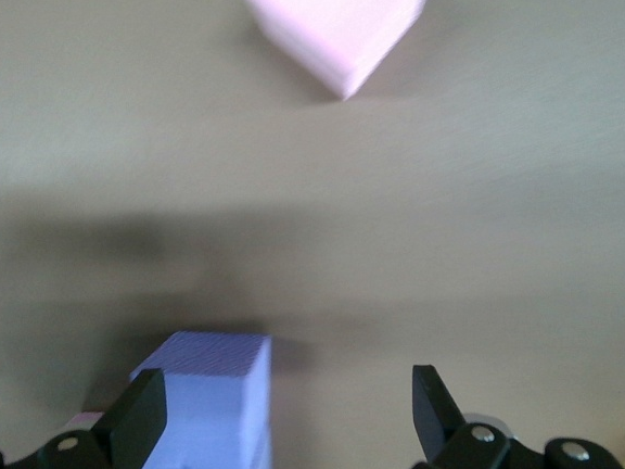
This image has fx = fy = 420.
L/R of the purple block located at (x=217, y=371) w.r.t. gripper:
left
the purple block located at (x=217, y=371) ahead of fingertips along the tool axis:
4.1 cm
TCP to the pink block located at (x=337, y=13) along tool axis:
3.9 cm
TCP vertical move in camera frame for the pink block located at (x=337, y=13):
up
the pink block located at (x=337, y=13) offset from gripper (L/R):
right: 2.0 cm
